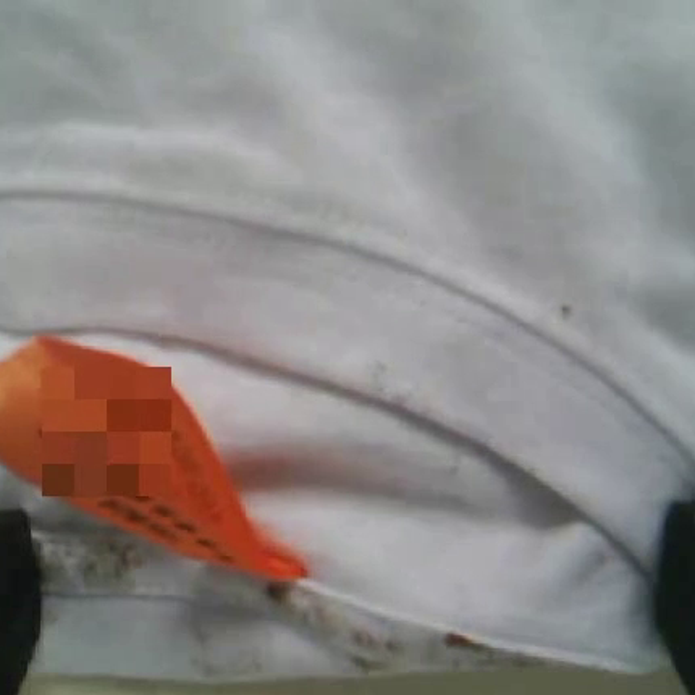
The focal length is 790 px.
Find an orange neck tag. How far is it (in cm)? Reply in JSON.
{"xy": [117, 453], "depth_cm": 10.2}
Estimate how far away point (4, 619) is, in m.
0.109
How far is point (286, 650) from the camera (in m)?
0.123
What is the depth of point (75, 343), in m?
0.107
